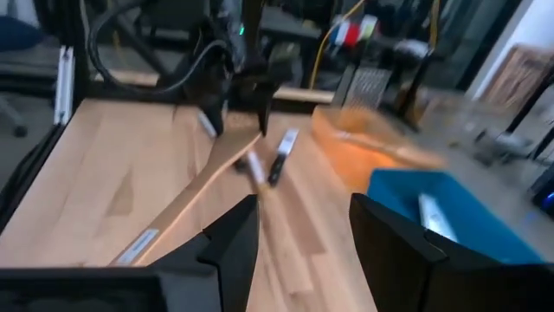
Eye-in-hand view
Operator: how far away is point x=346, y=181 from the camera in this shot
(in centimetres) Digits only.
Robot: 57.2
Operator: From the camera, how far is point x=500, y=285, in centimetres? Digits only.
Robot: 4.3
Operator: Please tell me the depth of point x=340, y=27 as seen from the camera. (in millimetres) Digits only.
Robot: 2356
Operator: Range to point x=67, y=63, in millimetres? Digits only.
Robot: 546
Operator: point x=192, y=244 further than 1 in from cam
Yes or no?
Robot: Yes
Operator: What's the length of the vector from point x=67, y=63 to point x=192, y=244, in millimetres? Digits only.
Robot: 659
